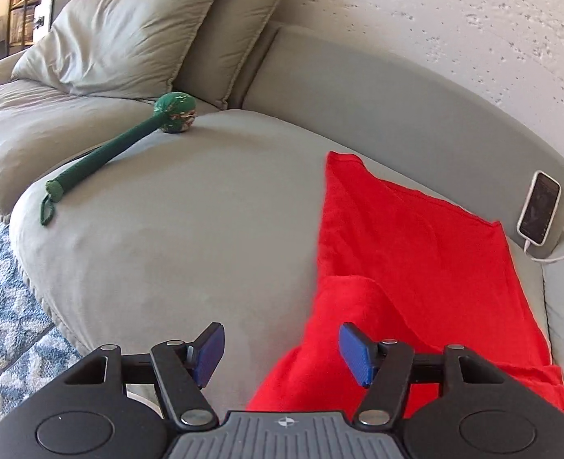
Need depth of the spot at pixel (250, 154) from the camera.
Around 495 mm.
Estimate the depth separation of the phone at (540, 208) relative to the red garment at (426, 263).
Around 113 mm.
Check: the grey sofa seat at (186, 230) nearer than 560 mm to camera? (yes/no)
Yes.
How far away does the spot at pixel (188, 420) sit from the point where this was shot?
Around 55 mm.
